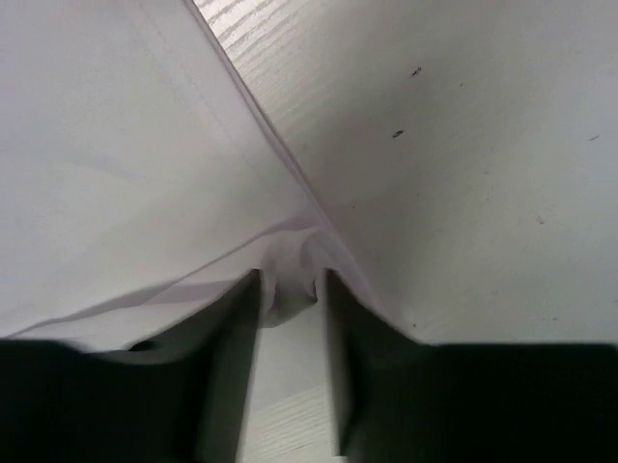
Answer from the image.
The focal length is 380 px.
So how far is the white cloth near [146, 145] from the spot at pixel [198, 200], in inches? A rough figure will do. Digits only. 1
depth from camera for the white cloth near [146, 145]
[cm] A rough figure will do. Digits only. 14
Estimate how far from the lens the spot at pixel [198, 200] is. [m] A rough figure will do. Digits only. 0.16
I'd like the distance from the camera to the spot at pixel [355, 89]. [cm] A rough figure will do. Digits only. 13
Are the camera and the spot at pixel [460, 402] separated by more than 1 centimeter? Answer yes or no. yes
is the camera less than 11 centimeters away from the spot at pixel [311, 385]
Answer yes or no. no
